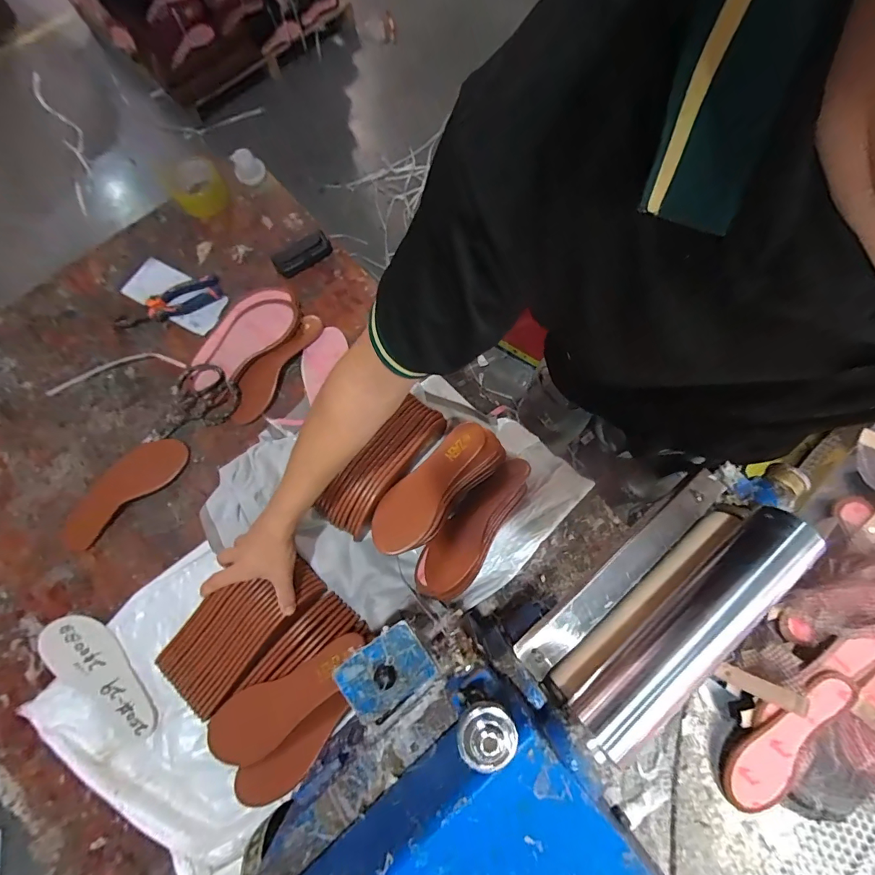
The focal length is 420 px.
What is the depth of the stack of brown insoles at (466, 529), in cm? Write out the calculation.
Edge pixels: (513, 457), (429, 597)
Real size ≈ 24.5 cm
Size in the image = √((513 - 429)² + (597 - 457)²) = 163 px
Depth = focal length · real size / size in the image = 420 · 24.5 / 163 = 63.1 cm
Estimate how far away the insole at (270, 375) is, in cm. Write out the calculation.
Edge pixels: (308, 315), (232, 422)
Real size ≈ 22.8 cm
Size in the image = √((308 - 232)² + (422 - 315)²) = 131 px
Depth = focal length · real size / size in the image = 420 · 22.8 / 131 = 73.1 cm
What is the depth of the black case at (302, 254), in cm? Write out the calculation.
Edge pixels: (275, 269), (329, 240)
Real size ≈ 11.5 cm
Size in the image = √((329 - 275)² + (269 - 240)²) = 61 px
Depth = focal length · real size / size in the image = 420 · 11.5 / 61 = 79.2 cm
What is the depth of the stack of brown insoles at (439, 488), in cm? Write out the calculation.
Edge pixels: (493, 432), (377, 549)
Real size ≈ 24.7 cm
Size in the image = √((493 - 377)² + (549 - 432)²) = 165 px
Depth = focal length · real size / size in the image = 420 · 24.7 / 165 = 62.9 cm
